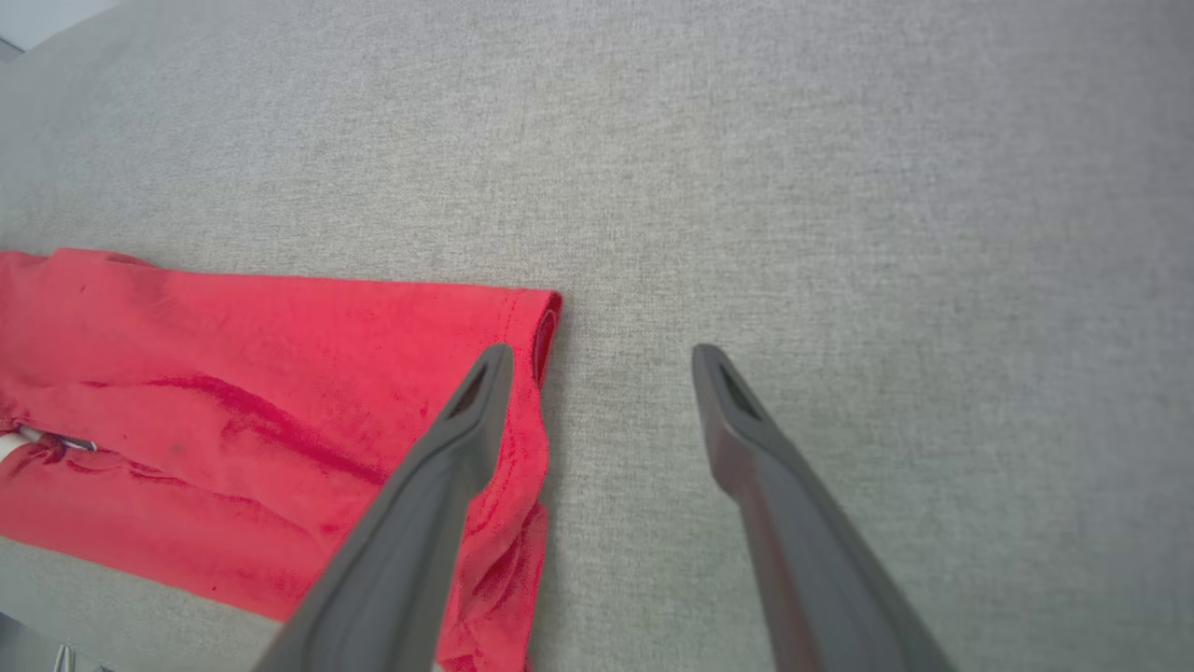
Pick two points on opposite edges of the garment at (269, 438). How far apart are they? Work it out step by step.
Physical size ≈ 13.4 cm
Edge pixels: (254, 613), (284, 278)
Size in the image = √((284 − 254)² + (613 − 278)²) = 336 px
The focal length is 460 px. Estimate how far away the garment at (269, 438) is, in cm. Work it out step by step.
Depth = focal length × physical size / size in the image = 460 × 13.4 / 336 = 18.3 cm
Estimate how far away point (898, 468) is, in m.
0.131
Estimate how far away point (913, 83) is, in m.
0.154
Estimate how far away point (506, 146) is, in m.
0.187
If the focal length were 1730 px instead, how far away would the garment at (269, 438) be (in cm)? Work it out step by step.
Depth = focal length × physical size / size in the image = 1730 × 13.4 / 336 = 69.0 cm
